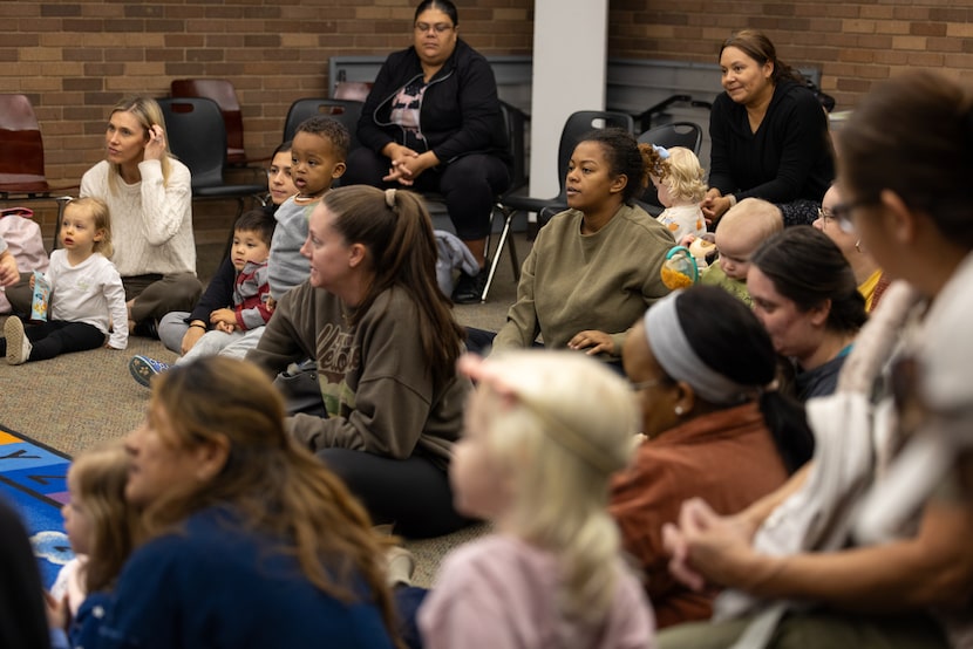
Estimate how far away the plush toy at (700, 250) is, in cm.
436.7
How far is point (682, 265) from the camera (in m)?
3.99
